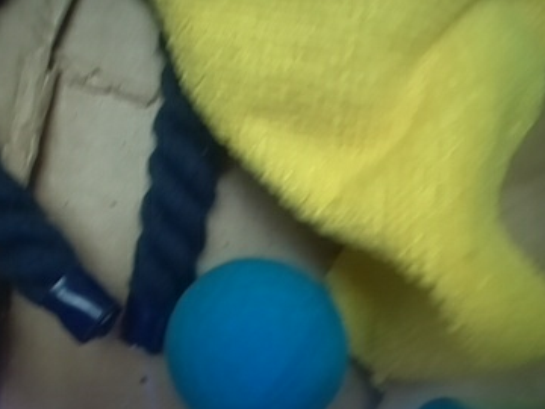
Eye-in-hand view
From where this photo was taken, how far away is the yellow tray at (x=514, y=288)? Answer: I can't answer that: there isn't a yellow tray in the photo.
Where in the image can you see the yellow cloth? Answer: (x=376, y=82)
